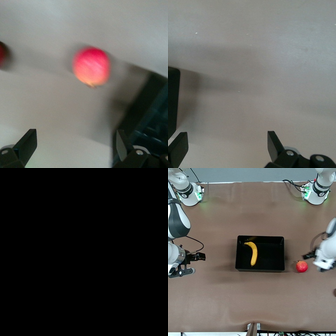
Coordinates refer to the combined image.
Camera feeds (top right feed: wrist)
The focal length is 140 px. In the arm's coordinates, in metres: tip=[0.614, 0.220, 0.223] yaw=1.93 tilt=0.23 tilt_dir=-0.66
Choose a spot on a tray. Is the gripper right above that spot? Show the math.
Tray: at (168, 105)
Where the gripper would land: (247, 87)
Error right in the image ≈ -0.209 m
Error up in the image ≈ -0.041 m
Image right, in the arm's axes = (cos(yaw), sin(yaw)) = (cos(1.93), sin(1.93)) = (-0.352, 0.936)
Image up, in the arm's axes = (-sin(yaw), cos(yaw)) = (-0.936, -0.352)
Move = error right × image right + error up × image up = -0.209 × (-0.352, 0.936) + (-0.041) × (-0.936, -0.352) = (0.112, -0.181) m
Goal = tip + move = (0.614, 0.220) + (0.112, -0.181) = (0.726, 0.039) m
Distance to move = √(0.112² + (-0.181)²) = 0.213 m
Lined up (within 0.02 m)? 0.213 ≥ 0.02, so no
